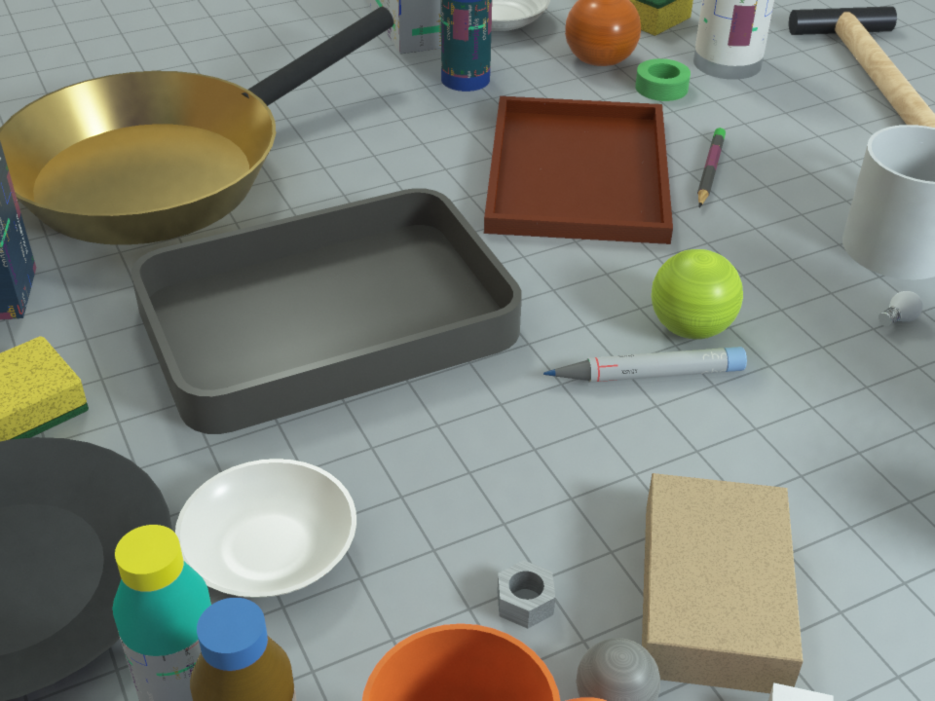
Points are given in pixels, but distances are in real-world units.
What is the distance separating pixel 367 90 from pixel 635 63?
0.919 feet

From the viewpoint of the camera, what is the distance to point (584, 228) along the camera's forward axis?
0.969m

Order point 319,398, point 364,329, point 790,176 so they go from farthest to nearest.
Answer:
point 790,176, point 364,329, point 319,398

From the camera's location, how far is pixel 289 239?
940mm

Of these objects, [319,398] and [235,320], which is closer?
[319,398]

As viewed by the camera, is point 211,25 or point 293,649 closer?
point 293,649

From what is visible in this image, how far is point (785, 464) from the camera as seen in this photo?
783mm

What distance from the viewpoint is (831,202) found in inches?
40.26

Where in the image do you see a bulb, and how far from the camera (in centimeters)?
[902,309], 88.3 centimeters

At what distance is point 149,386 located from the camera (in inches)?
32.85

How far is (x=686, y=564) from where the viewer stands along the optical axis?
675 mm

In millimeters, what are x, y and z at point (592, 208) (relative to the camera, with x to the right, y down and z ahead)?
(107, -121, 1006)

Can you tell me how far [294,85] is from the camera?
1.090m

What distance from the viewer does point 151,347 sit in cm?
86.7

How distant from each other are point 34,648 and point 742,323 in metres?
0.544

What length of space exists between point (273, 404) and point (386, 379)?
8.3 centimetres

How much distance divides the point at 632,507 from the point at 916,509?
183mm

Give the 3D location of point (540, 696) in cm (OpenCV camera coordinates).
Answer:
(3.4, 16.3, 55.3)

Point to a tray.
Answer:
(579,171)
